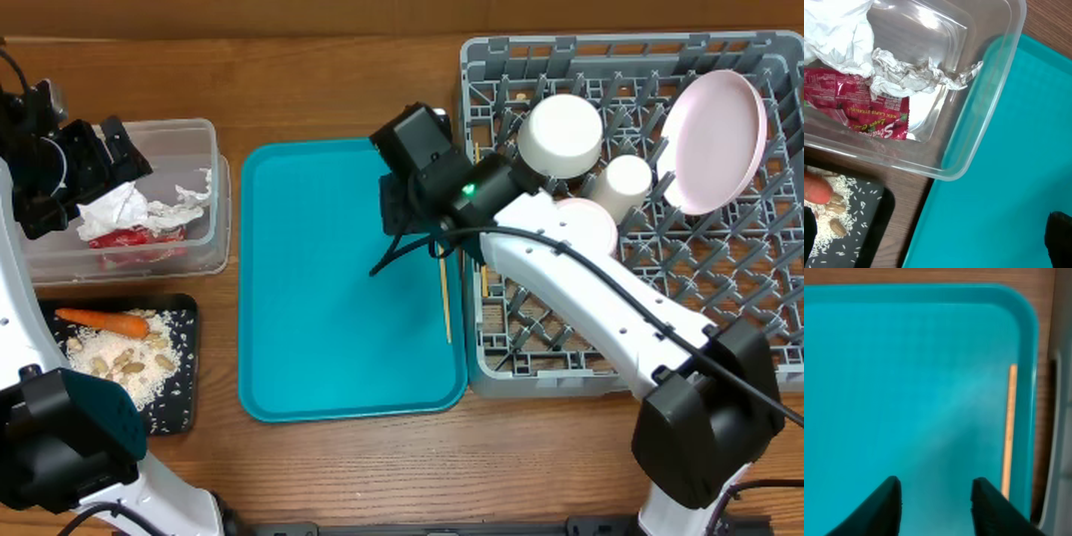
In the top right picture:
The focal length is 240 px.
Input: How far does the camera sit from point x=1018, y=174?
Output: I'd say 37.9 cm.
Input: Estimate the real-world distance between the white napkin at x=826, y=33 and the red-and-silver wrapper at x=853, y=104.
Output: That's roughly 7.6 cm.
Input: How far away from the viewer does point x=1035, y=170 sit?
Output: 38.6 cm or so.
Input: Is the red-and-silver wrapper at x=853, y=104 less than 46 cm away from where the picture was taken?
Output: yes
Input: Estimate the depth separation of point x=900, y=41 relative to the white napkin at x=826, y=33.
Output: Around 5.1 cm, I think.
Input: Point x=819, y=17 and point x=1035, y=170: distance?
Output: Close to 35.5 cm.
